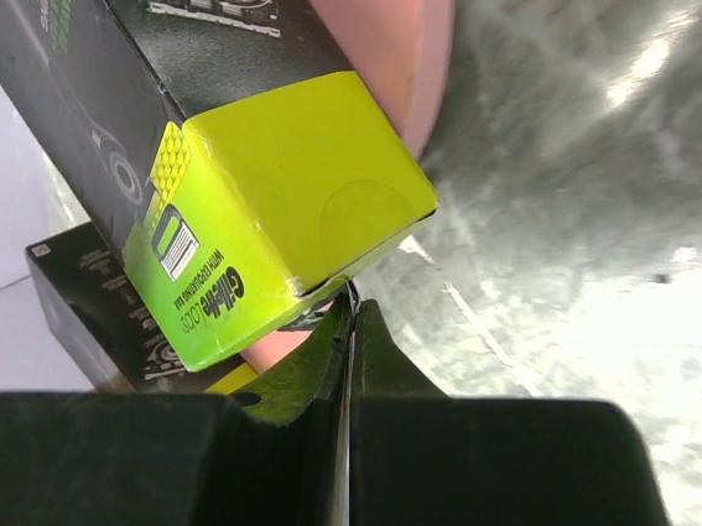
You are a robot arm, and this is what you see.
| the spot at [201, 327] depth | 0.147 metres |
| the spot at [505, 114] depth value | 0.142 metres |
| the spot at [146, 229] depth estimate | 0.147 metres |
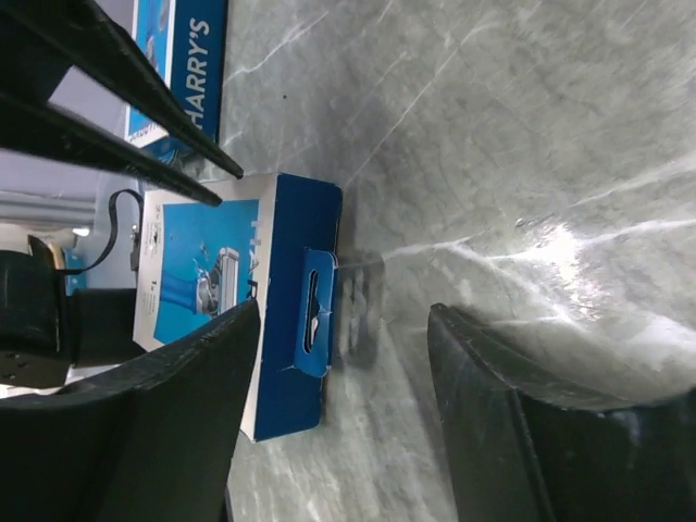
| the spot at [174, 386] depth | 0.084 metres |
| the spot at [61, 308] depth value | 0.304 metres |
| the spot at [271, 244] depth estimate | 0.177 metres |
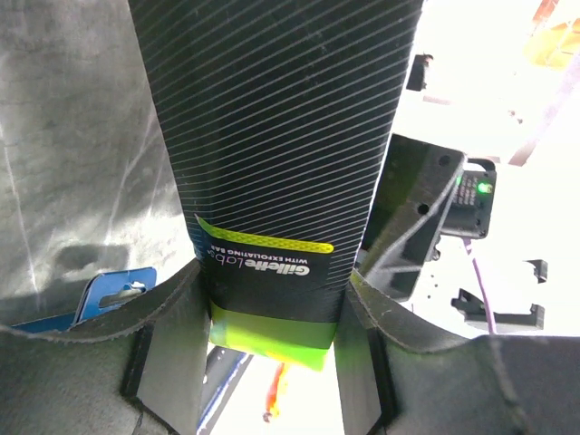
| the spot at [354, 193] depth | 0.085 metres |
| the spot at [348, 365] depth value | 0.097 metres |
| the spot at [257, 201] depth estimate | 0.090 metres |
